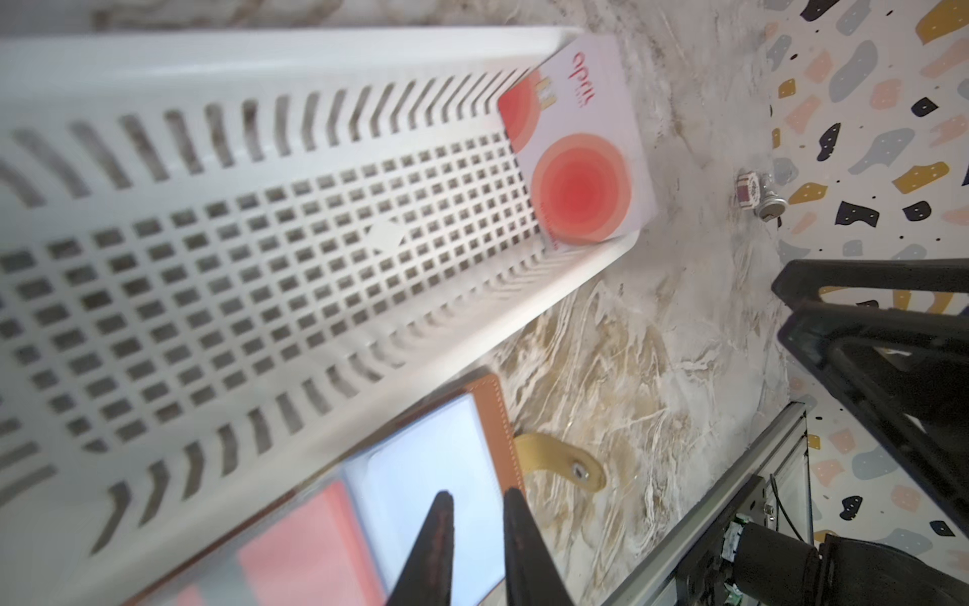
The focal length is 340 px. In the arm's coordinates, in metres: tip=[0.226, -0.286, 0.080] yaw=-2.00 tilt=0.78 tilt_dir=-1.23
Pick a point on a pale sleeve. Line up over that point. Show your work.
Pale sleeve: at (420, 462)
Going straight down, the gripper lands at: (390, 452)
Gap right in the image ≈ 0.014 m
Gap up in the image ≈ -0.007 m
Image right, in the arm's axes = (cos(yaw), sin(yaw)) = (cos(-2.00), sin(-2.00)) = (-0.416, -0.909)
Image up, in the arm's axes = (-sin(yaw), cos(yaw)) = (0.909, -0.416)
Move = gap right × image right + gap up × image up = 0.014 × (-0.416, -0.909) + (-0.007) × (0.909, -0.416) = (-0.012, -0.010) m
New position = tip + move = (0.226, -0.286) + (-0.012, -0.010) = (0.214, -0.296) m
Distance to move = √((-0.012)² + (-0.010)²) = 0.016 m
Already lined up (within 0.02 m)? 0.016 < 0.02, so yes
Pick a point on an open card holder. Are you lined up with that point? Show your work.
Open card holder: at (493, 420)
Going straight down, the gripper lands at: (390, 452)
Gap right in the image ≈ 0.057 m
Gap up in the image ≈ 0.004 m
Image right, in the arm's axes = (cos(yaw), sin(yaw)) = (cos(-2.00), sin(-2.00)) = (-0.416, -0.909)
Image up, in the arm's axes = (-sin(yaw), cos(yaw)) = (0.909, -0.416)
Move = gap right × image right + gap up × image up = 0.057 × (-0.416, -0.909) + 0.004 × (0.909, -0.416) = (-0.020, -0.053) m
New position = tip + move = (0.226, -0.286) + (-0.020, -0.053) = (0.206, -0.339) m
Distance to move = √((-0.020)² + (-0.053)²) = 0.057 m
Lined up (within 0.02 m)? 0.057 ≥ 0.02, so no
